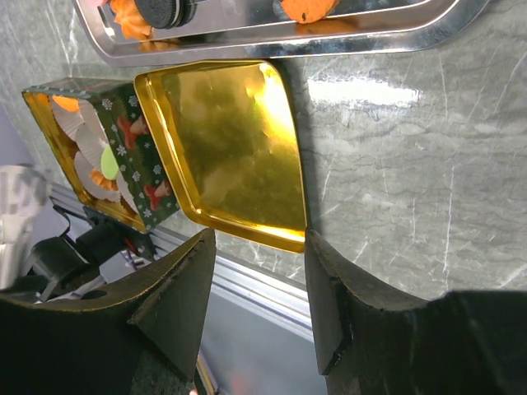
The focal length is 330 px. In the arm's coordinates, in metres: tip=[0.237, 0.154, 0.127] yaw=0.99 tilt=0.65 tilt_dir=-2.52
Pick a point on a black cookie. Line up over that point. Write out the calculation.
Black cookie: pixel (163, 14)
Spot straight below the gripper: (360, 138)
Offset right in the picture ≈ -0.165 m
Offset up in the picture ≈ 0.067 m
Picture right, in the arm's axes = (cos(yaw), sin(yaw)) = (cos(0.99), sin(0.99)) = (0.549, 0.836)
Picture up, in the arm's axes = (-sin(yaw), cos(yaw)) = (-0.836, 0.549)
Move = offset right · picture right + offset up · picture up = -0.165 · (0.549, 0.836) + 0.067 · (-0.836, 0.549) = (-0.147, -0.101) m
Goal = tip + move = (0.237, 0.154) + (-0.147, -0.101) = (0.090, 0.053) m
Distance to move = √((-0.147)² + (-0.101)²) = 0.178 m
Lined up to begin with (within 0.02 m)? 0.178 ≥ 0.02, so no
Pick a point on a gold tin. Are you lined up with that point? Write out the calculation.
Gold tin: pixel (218, 115)
Spot straight below the gripper: (360, 138)
Offset right in the picture ≈ -0.132 m
Offset up in the picture ≈ -0.015 m (measured in the arm's xy plane; from this camera angle, the point appears above the landing spot)
Picture right, in the arm's axes = (cos(yaw), sin(yaw)) = (cos(0.99), sin(0.99)) = (0.549, 0.836)
Picture up, in the arm's axes = (-sin(yaw), cos(yaw)) = (-0.836, 0.549)
Move = offset right · picture right + offset up · picture up = -0.132 · (0.549, 0.836) + (-0.015) · (-0.836, 0.549) = (-0.060, -0.119) m
Goal = tip + move = (0.237, 0.154) + (-0.060, -0.119) = (0.177, 0.035) m
Distance to move = √((-0.060)² + (-0.119)²) = 0.133 m
Lined up (within 0.02 m)? 0.133 ≥ 0.02, so no
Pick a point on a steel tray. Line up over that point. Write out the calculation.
Steel tray: pixel (224, 29)
Spot straight below the gripper: (360, 138)
Offset right in the picture ≈ -0.116 m
Offset up in the picture ≈ 0.058 m
Picture right, in the arm's axes = (cos(yaw), sin(yaw)) = (cos(0.99), sin(0.99)) = (0.549, 0.836)
Picture up, in the arm's axes = (-sin(yaw), cos(yaw)) = (-0.836, 0.549)
Move = offset right · picture right + offset up · picture up = -0.116 · (0.549, 0.836) + 0.058 · (-0.836, 0.549) = (-0.112, -0.065) m
Goal = tip + move = (0.237, 0.154) + (-0.112, -0.065) = (0.125, 0.089) m
Distance to move = √((-0.112)² + (-0.065)²) = 0.129 m
Lined up to begin with (within 0.02 m)? 0.129 ≥ 0.02, so no
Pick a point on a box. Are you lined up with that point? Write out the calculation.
Box: pixel (101, 111)
Spot straight below the gripper: (360, 138)
Offset right in the picture ≈ -0.238 m
Offset up in the picture ≈ -0.018 m (measured in the arm's xy plane; from this camera angle, the point appears above the landing spot)
Picture right, in the arm's axes = (cos(yaw), sin(yaw)) = (cos(0.99), sin(0.99)) = (0.549, 0.836)
Picture up, in the arm's axes = (-sin(yaw), cos(yaw)) = (-0.836, 0.549)
Move = offset right · picture right + offset up · picture up = -0.238 · (0.549, 0.836) + (-0.018) · (-0.836, 0.549) = (-0.116, -0.209) m
Goal = tip + move = (0.237, 0.154) + (-0.116, -0.209) = (0.121, -0.055) m
Distance to move = √((-0.116)² + (-0.209)²) = 0.239 m
Lined up (within 0.02 m)? 0.239 ≥ 0.02, so no
